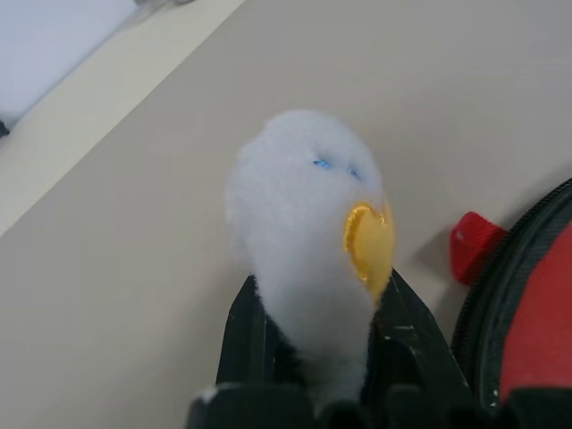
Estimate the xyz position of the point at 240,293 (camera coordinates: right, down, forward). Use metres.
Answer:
(-0.009, 0.015, 0.070)

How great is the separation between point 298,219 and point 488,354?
2.91 inches

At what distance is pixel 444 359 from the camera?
0.060 meters

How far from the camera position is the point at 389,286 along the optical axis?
2.80 inches

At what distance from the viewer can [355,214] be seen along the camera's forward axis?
6.4 centimetres

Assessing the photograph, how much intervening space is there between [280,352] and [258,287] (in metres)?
0.012

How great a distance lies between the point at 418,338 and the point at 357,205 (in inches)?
1.02

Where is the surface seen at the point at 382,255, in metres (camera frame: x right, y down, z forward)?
(0.018, 0.007, 0.068)

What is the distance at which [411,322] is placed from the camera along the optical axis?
2.52 inches

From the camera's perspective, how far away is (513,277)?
106 millimetres

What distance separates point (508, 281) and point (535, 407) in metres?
0.063

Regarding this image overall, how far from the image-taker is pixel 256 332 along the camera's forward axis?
0.198 feet

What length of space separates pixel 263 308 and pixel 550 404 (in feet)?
0.151

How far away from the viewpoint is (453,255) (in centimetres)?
12.5

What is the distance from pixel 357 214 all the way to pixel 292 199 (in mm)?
12

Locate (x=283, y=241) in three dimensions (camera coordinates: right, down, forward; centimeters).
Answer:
(-0.1, 0.4, 6.2)

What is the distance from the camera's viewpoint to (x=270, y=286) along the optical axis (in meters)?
0.063

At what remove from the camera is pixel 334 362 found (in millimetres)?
64
